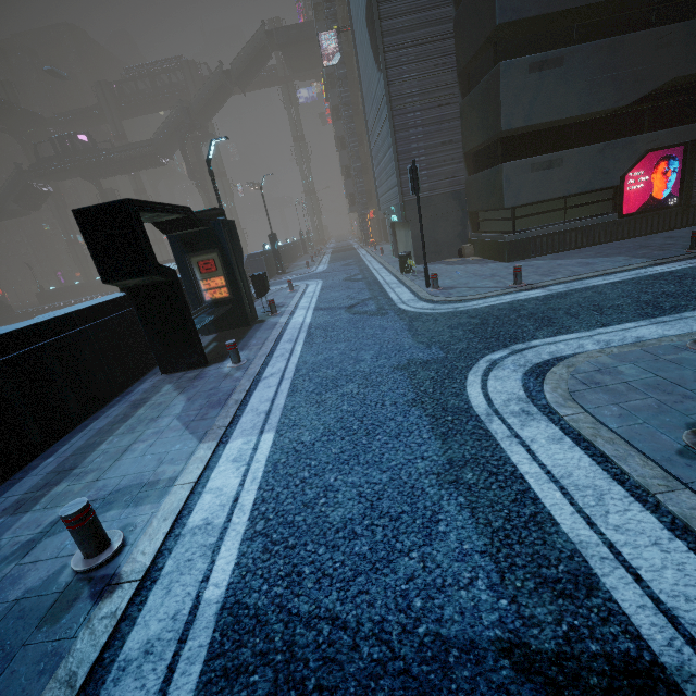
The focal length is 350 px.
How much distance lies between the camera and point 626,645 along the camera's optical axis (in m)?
2.02

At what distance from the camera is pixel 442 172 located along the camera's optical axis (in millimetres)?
16016

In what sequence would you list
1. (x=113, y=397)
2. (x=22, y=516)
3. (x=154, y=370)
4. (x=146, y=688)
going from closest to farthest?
(x=146, y=688), (x=22, y=516), (x=113, y=397), (x=154, y=370)

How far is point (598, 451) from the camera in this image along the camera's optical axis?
3498mm

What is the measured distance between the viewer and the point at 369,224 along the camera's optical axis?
116 feet

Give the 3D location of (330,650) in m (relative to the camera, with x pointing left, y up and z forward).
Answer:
(0.12, -1.99, 2.29)

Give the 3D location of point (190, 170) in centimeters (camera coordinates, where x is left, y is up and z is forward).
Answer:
(2211, 2502, 4897)

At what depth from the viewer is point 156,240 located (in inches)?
2648

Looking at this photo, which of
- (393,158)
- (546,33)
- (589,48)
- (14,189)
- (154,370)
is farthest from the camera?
(14,189)

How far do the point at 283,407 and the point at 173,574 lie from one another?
2.87 meters

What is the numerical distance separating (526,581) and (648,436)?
2.15 m

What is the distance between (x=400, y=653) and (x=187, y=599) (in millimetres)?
1755

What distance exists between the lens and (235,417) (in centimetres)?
577

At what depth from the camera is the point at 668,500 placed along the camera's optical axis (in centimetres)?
281

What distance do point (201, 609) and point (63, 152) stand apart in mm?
65521

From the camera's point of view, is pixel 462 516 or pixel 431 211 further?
pixel 431 211

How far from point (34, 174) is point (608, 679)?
2768 inches

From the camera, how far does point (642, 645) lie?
201 centimetres

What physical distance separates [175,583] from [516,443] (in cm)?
357

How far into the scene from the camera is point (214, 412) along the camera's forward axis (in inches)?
237

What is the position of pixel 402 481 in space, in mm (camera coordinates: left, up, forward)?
(-570, -1383, 3613)

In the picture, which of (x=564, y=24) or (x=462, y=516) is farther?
(x=564, y=24)

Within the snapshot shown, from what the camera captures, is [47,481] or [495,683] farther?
[47,481]
